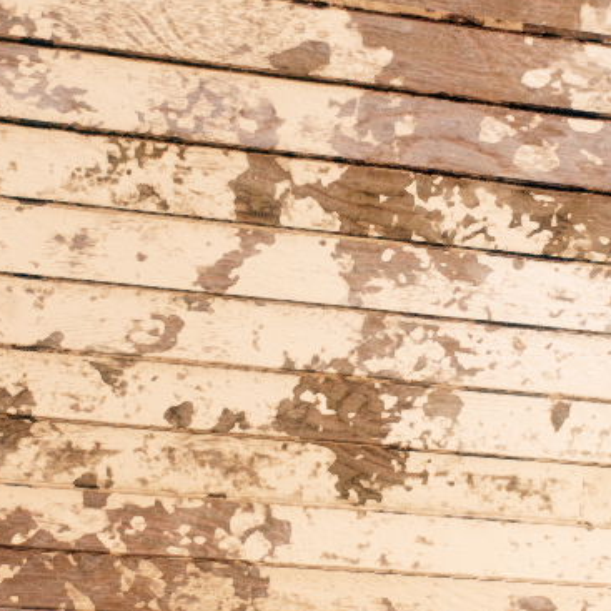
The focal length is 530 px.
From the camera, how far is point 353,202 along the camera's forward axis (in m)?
1.56

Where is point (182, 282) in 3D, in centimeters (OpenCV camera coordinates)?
(-36, -7, 155)

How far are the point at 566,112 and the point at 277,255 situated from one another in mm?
946

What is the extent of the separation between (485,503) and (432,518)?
18 centimetres

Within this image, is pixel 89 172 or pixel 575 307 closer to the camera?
pixel 89 172

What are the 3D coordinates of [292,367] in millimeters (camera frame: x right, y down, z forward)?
(-42, 184, 1619)

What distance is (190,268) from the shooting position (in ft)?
5.08

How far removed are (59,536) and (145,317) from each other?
747mm

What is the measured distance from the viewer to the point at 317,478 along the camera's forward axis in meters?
1.70

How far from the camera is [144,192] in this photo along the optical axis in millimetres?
1501

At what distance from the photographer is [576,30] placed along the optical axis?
151 cm

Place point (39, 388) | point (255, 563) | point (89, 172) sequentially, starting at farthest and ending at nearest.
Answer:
point (255, 563), point (39, 388), point (89, 172)

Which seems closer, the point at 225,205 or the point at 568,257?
the point at 225,205

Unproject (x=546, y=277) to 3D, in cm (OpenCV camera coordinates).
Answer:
(74, -9, 165)

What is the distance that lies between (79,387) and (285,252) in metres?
0.74

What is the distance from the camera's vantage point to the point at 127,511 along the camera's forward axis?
1.67 m

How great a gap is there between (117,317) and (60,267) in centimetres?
21

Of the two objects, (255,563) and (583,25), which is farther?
(255,563)

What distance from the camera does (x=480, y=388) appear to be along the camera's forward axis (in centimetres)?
168

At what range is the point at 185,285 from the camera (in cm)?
155

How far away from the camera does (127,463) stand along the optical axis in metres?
1.64

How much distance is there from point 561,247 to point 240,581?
1.46 m

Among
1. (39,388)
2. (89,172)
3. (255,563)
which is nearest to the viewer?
(89,172)
